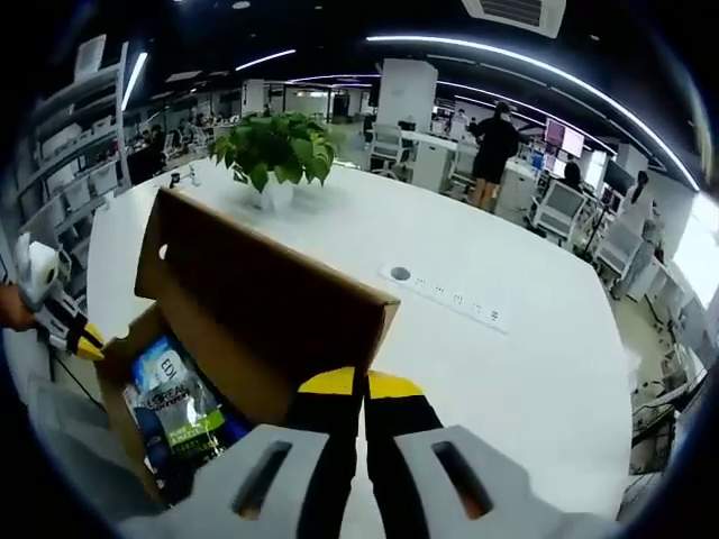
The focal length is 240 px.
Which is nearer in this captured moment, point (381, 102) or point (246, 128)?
point (246, 128)

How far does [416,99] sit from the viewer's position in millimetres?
4401

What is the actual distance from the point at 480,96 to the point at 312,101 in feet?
14.53

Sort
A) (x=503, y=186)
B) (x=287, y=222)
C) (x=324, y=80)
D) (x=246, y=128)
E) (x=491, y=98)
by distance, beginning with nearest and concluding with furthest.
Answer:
(x=246, y=128) → (x=287, y=222) → (x=503, y=186) → (x=491, y=98) → (x=324, y=80)

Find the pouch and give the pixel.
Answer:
(181,422)

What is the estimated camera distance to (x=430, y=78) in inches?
159.42

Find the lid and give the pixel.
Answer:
[265,309]

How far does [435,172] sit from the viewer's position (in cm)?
277.0

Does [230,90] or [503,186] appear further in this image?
[230,90]

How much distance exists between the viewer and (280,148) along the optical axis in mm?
534

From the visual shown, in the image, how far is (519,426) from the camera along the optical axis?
0.745 ft

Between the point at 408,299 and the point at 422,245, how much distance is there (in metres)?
0.20

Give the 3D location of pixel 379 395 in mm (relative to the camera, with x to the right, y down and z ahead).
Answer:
(7, 51, 83)

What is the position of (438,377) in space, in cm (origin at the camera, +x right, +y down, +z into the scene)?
(11.4, 16.3, 30.3)

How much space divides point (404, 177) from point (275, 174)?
3.01m

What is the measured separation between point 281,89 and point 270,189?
6831 mm

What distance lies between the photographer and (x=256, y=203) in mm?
685

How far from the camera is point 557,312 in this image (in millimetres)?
417

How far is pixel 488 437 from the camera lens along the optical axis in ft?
0.73
